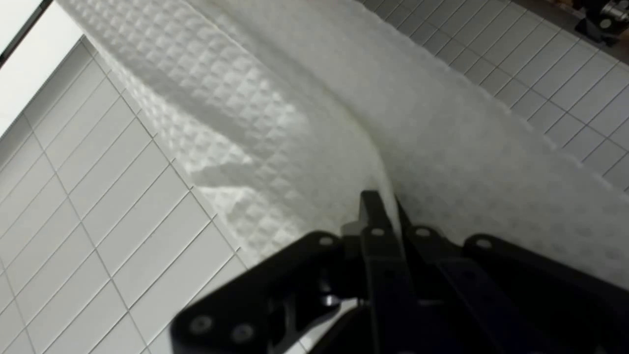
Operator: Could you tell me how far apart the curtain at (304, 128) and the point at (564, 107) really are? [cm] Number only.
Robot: 145.7
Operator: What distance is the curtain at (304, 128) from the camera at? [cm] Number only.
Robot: 19.8
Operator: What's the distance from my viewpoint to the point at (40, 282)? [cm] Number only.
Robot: 75.4
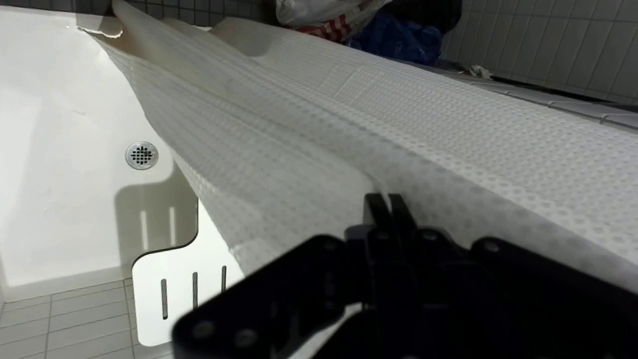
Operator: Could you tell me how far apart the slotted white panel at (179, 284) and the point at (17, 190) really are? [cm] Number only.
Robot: 65.8
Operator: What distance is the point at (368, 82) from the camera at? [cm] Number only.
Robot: 59.6
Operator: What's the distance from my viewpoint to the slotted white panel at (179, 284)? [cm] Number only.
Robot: 111.5
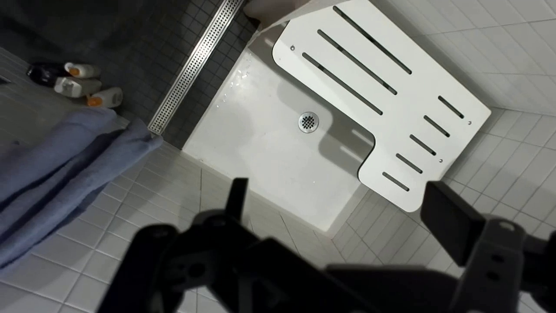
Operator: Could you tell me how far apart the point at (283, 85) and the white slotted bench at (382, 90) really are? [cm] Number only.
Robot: 57.2
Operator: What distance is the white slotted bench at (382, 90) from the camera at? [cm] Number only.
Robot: 119.4
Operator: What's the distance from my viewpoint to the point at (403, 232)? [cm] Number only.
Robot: 141.1
